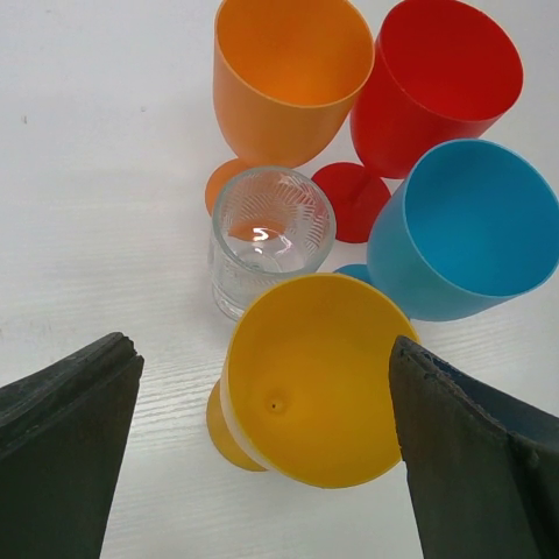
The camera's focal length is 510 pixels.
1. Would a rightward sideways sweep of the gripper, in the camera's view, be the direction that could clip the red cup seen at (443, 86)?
yes
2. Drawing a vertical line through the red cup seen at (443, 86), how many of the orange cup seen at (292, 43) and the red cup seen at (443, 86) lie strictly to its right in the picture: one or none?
none
